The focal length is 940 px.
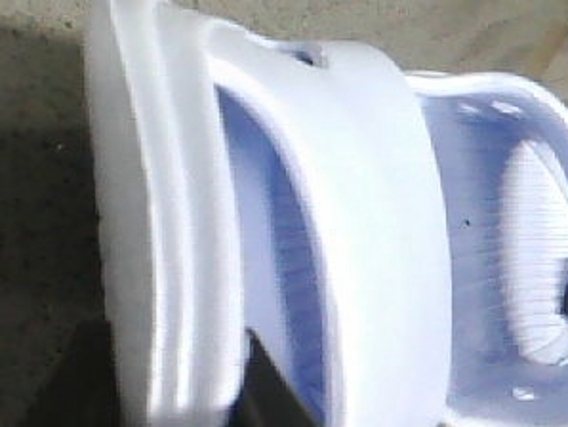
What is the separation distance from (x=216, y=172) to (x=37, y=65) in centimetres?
14.9

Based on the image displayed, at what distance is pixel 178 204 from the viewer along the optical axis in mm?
101

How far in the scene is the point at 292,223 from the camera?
0.160 metres

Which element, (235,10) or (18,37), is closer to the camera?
(18,37)

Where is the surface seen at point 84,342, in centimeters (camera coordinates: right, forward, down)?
(-2.2, 10.6, 1.4)

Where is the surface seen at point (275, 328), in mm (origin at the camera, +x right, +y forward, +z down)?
(-2, 154, 18)

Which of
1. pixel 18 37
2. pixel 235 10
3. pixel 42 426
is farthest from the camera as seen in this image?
pixel 235 10

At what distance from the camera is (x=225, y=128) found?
148 mm

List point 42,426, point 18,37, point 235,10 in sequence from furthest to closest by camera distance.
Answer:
point 235,10 → point 18,37 → point 42,426

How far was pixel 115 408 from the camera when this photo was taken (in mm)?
93

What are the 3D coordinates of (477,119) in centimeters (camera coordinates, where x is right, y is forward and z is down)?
(4.9, 24.8, -2.4)

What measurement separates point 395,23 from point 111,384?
0.426m

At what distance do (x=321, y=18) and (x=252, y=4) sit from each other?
64mm

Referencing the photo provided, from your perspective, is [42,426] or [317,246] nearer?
[42,426]

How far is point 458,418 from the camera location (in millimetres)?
233

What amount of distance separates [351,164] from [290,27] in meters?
0.232

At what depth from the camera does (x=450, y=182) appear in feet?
0.788

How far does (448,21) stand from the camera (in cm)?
58.7

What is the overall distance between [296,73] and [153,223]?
61mm

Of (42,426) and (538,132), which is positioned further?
(538,132)

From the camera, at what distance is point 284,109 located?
143mm

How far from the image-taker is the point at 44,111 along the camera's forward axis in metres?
0.237

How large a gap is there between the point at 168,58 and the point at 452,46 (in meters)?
0.494
